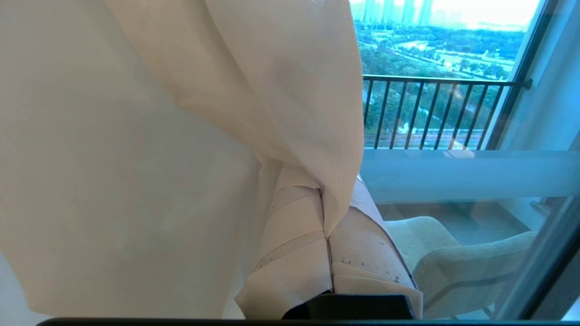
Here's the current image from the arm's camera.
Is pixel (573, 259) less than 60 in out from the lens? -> Yes.
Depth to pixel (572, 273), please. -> That's 64.3 cm.
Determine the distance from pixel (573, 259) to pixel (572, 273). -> Just about 3.6 cm.
